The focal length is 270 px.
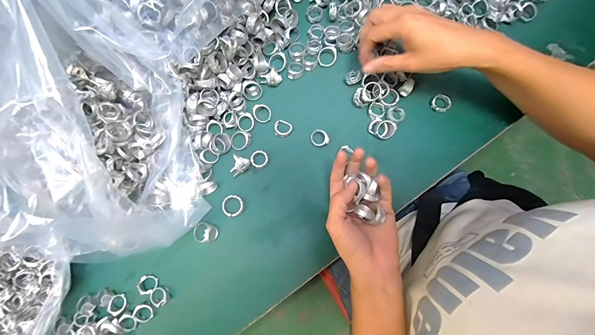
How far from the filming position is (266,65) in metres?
0.375

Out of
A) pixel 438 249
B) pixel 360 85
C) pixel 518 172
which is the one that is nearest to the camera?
pixel 438 249

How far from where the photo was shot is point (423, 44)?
0.279 metres

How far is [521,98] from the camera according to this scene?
30.3 cm

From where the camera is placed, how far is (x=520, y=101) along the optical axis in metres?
0.307

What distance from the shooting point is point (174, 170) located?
337mm

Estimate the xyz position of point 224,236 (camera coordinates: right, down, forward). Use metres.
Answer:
(-0.092, 0.088, 0.343)

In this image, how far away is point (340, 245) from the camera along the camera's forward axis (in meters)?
0.277

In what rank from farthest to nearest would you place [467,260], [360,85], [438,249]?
[360,85], [438,249], [467,260]

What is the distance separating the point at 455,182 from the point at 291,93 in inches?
12.74

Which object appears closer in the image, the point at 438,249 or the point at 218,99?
the point at 438,249

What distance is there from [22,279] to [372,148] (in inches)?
17.04

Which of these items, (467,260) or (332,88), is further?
(332,88)

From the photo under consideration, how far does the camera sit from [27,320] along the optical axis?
0.293 metres

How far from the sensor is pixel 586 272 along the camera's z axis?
177 mm

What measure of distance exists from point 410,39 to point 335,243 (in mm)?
224

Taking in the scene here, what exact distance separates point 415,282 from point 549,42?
0.385 meters

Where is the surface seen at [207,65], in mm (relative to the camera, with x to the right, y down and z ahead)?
(-113, -128, 339)

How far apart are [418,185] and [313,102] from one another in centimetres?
17.7

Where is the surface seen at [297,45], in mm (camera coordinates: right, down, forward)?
(0, -177, 393)

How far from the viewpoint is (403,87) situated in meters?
0.354

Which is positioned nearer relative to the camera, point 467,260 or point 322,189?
point 467,260

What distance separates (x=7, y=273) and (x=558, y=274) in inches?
19.88
